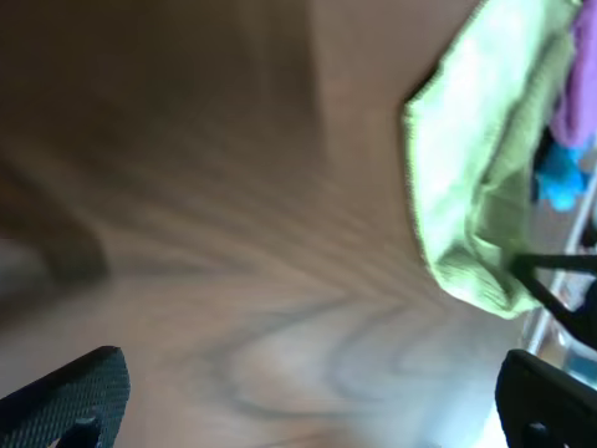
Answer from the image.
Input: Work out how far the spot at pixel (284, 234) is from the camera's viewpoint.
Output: roughly 17.1 cm
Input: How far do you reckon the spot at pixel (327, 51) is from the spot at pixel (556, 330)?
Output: roughly 132.7 cm
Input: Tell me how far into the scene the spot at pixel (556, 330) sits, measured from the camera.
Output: roughly 117.6 cm
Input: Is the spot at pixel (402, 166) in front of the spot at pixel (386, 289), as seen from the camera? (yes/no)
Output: yes
